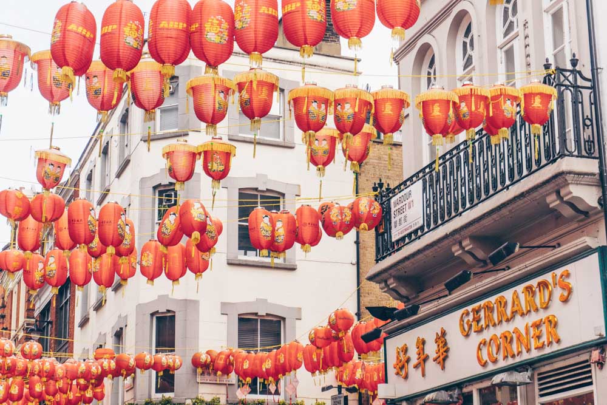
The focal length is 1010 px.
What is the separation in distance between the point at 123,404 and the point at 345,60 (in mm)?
12639

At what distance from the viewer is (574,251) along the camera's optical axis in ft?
43.0

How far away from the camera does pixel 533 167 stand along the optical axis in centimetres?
1434

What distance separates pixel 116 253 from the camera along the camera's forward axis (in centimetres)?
1927

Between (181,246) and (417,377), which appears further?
(181,246)

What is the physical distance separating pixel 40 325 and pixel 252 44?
34.8 meters

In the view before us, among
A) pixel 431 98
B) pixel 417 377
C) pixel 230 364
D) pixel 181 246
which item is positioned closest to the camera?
pixel 431 98

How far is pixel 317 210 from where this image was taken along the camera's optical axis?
2278 cm

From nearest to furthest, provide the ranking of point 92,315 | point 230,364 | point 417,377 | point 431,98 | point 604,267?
point 604,267 → point 431,98 → point 417,377 → point 230,364 → point 92,315

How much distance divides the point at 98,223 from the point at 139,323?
33.3ft

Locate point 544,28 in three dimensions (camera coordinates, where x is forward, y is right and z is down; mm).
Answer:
(15438, 3692, -2656)

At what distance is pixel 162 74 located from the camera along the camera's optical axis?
14.1 m

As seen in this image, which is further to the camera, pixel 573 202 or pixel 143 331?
pixel 143 331

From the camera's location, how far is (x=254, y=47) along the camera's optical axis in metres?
13.6

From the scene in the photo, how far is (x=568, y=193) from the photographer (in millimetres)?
13055

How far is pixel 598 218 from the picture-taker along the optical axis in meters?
13.1

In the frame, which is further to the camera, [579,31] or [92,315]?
[92,315]

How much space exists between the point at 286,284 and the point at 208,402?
413 centimetres

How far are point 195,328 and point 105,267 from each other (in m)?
7.05

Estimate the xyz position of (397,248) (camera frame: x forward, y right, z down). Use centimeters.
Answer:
(1816, 169, 83)

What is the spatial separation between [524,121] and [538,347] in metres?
3.26

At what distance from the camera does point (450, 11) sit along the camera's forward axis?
1877cm

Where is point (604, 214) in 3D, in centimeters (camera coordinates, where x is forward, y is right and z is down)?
(1292, 386, 16)
